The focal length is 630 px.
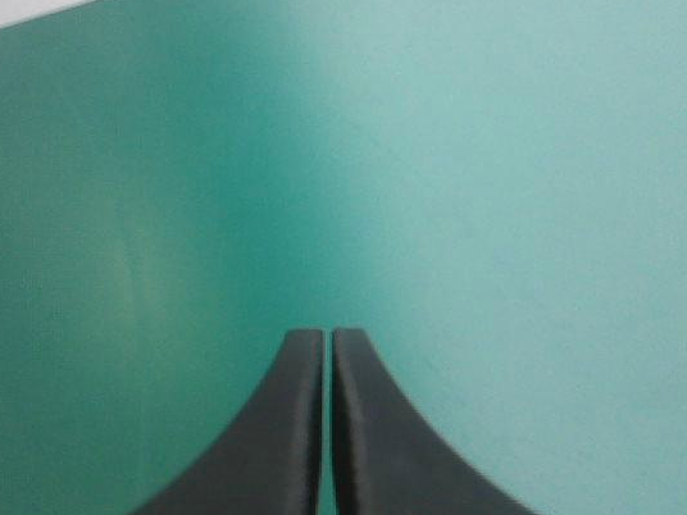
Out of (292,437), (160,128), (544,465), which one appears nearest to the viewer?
(292,437)

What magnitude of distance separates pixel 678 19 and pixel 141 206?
1.463 ft

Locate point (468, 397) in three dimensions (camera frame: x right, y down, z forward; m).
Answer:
(0.077, 0.086, 0.405)

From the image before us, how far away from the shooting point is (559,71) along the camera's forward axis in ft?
1.608

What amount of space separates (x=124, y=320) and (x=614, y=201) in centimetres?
35.6

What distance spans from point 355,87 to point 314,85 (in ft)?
0.118

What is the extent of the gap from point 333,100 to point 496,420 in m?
0.275

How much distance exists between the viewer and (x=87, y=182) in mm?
524

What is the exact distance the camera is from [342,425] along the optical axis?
94 mm

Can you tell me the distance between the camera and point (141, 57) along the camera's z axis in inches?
22.64

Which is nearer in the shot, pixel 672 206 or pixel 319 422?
pixel 319 422

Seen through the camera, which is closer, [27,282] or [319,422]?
[319,422]

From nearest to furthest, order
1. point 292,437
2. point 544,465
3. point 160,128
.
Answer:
point 292,437
point 544,465
point 160,128

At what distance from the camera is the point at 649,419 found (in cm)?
38.4

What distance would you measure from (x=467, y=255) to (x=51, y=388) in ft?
1.009

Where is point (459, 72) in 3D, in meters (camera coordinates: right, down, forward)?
(0.094, -0.150, 0.505)

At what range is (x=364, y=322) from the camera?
0.435 m

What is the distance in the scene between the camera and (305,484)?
0.077 metres

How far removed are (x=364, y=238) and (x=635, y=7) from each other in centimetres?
29.0

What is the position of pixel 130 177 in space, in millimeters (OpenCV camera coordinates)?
(-177, -67, 519)

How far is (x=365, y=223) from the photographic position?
18.27 inches

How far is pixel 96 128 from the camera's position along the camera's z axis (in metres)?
0.547

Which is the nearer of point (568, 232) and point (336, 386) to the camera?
point (336, 386)
